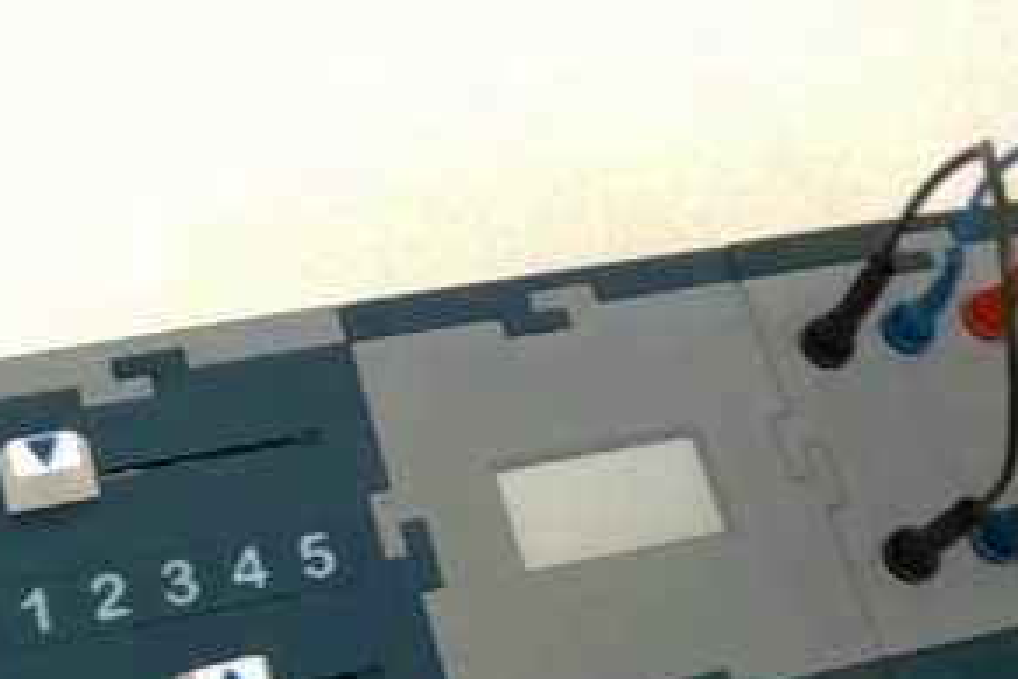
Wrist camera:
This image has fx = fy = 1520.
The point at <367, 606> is 8.6 cm above the tabletop.
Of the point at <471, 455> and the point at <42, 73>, the point at <471, 455> is higher.
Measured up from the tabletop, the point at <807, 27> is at 0.0 cm.
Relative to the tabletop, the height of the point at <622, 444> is 8.5 cm.
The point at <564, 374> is 8.5 cm above the tabletop.
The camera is 39.0 cm above the tabletop.
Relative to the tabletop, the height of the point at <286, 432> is 8.6 cm.
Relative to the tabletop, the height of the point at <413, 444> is 8.6 cm.
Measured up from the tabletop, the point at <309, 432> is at 8.8 cm.
